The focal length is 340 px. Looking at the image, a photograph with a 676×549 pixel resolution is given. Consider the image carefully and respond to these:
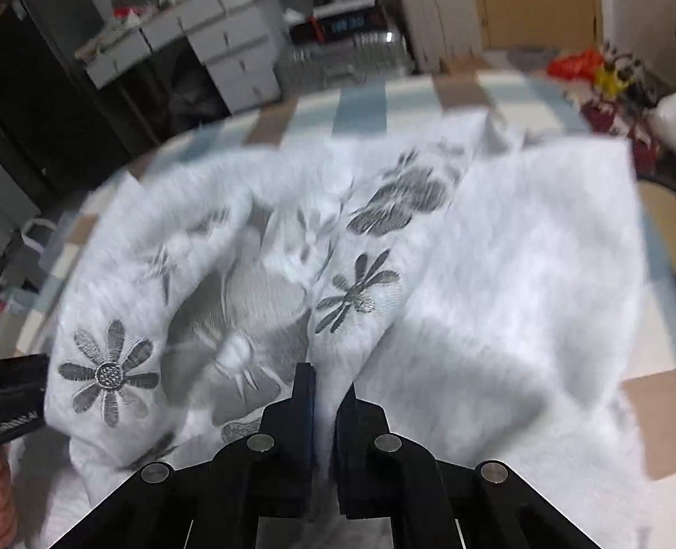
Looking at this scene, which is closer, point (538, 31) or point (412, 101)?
point (412, 101)

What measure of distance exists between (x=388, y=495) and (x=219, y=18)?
146.8 centimetres

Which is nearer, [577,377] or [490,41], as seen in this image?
[577,377]

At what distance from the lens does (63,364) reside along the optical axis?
12.3 centimetres

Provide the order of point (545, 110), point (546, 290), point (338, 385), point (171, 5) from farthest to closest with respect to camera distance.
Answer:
point (171, 5) → point (545, 110) → point (546, 290) → point (338, 385)

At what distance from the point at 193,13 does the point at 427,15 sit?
87.2cm

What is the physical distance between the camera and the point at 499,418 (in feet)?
0.380

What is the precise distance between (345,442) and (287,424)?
0.65 inches

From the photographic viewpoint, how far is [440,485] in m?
0.061

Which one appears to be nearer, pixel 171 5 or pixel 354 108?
pixel 354 108

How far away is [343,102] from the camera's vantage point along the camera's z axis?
36.7 cm

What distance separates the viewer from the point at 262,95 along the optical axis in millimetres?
1283

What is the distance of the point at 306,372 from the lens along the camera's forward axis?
0.110 m

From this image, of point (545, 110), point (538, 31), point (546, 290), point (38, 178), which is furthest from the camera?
point (38, 178)

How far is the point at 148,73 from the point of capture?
4.814 feet

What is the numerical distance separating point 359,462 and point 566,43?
2.113m

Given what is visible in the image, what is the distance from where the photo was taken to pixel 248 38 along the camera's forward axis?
1.077m

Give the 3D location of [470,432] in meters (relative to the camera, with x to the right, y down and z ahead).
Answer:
(0.052, 0.061, 0.118)

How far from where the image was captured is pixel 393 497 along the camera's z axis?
65 mm

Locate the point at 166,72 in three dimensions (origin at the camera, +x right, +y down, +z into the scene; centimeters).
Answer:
(-91.8, -111.3, 148.9)

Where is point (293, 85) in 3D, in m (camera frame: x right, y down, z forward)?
(-0.142, -0.634, 1.030)

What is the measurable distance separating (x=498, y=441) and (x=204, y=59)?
1.516 m

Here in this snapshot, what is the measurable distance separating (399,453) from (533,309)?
10.5 cm
